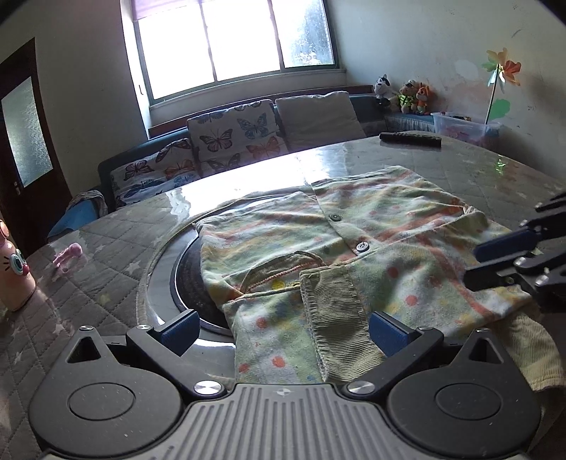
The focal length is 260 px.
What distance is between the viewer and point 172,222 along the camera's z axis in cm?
39.2

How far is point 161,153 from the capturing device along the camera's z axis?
1549 mm

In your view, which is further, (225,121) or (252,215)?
(225,121)

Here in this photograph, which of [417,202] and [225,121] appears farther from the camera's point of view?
[225,121]

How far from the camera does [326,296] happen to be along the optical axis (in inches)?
7.45

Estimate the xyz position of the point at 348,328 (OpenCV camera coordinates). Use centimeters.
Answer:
(4.2, 5.3, 16.6)

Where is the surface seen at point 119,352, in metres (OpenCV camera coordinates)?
(-0.063, 0.039, 0.080)

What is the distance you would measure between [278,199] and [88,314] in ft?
1.00

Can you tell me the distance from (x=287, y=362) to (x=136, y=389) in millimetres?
113

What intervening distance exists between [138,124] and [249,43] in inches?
59.64

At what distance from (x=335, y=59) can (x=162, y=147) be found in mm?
2187

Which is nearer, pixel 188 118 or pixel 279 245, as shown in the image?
pixel 279 245

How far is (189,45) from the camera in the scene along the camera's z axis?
1.92 metres

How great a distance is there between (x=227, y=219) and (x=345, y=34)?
2.94 meters

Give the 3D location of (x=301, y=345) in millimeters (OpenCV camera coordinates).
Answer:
(11, 64, 166)

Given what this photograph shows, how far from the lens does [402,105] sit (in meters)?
1.76

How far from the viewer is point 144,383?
0.185 ft

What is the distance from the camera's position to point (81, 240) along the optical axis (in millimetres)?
424

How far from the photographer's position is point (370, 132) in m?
1.94

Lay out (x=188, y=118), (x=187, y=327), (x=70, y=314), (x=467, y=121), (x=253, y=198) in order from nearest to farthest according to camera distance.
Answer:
1. (x=187, y=327)
2. (x=70, y=314)
3. (x=253, y=198)
4. (x=467, y=121)
5. (x=188, y=118)

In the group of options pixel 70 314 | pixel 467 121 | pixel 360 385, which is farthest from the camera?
pixel 467 121

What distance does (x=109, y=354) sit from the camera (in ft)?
0.22

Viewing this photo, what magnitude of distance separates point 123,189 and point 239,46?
1.90 meters
